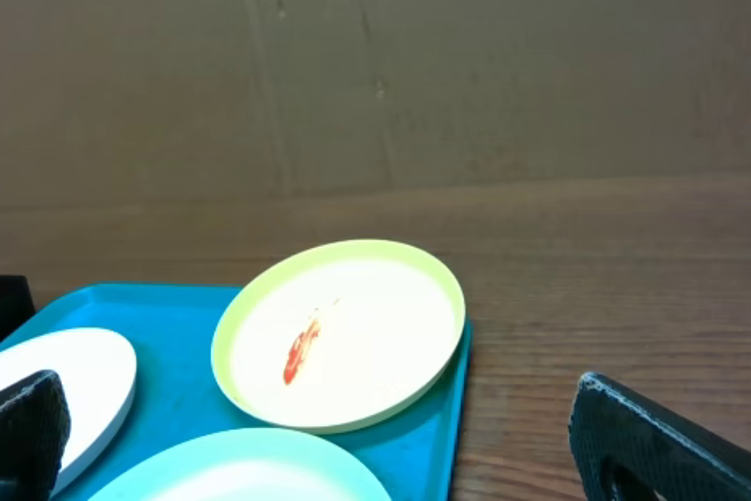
Question: Does the left half of the photo contain less or more of the white plate at <98, 378> than the right half?
Options: more | less
Answer: more

Question: With 12 o'clock as straight ahead, which is closer to the direction of the mint plate at <240, 474> for a viewer in front of the camera looking back at it: 9 o'clock or 3 o'clock?
Options: 3 o'clock | 9 o'clock
Answer: 3 o'clock

